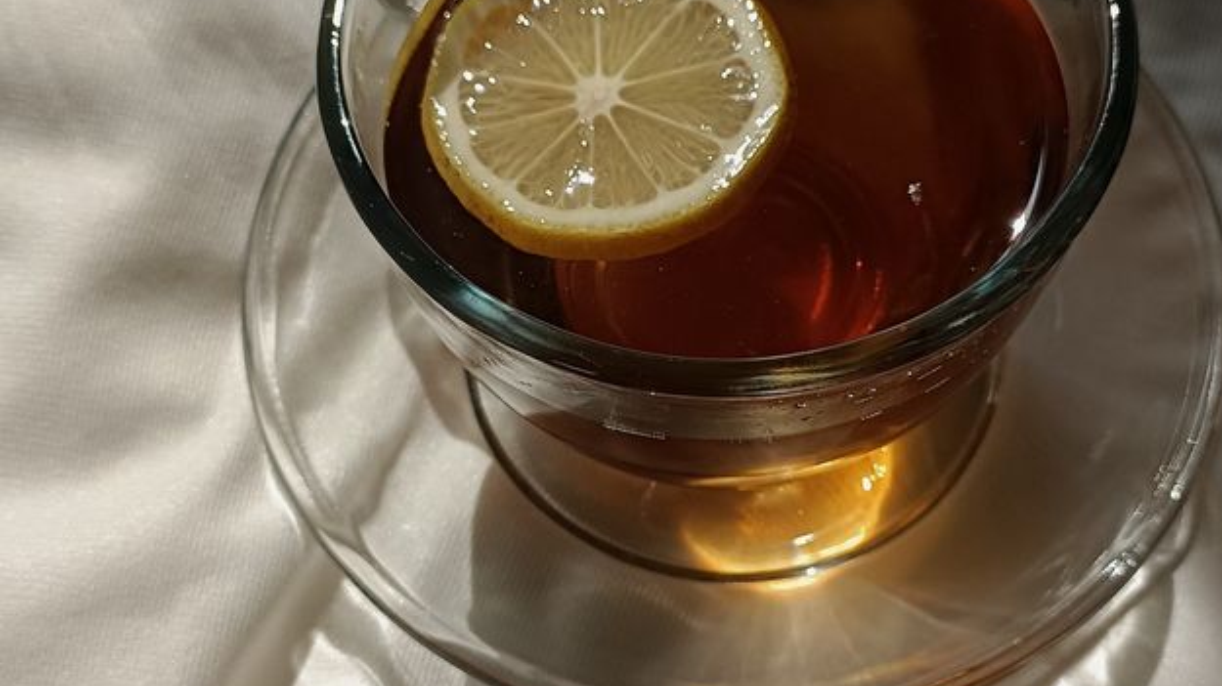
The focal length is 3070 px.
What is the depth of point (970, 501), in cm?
40.6
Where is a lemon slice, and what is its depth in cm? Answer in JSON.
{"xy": [603, 98], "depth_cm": 40.8}
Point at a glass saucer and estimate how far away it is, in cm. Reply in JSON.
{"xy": [781, 634], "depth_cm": 39.6}
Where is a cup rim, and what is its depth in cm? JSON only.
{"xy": [767, 368], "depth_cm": 36.2}
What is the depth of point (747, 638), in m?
0.396
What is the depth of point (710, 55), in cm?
41.0
